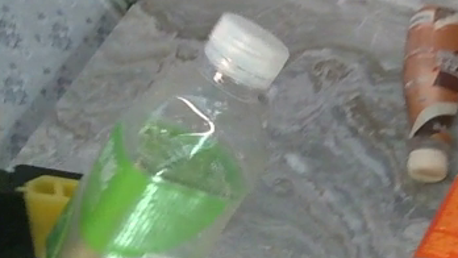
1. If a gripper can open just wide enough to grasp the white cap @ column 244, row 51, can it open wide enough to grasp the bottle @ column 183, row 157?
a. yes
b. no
b
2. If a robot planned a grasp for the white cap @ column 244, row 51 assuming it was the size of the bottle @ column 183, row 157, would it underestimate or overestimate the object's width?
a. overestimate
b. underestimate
a
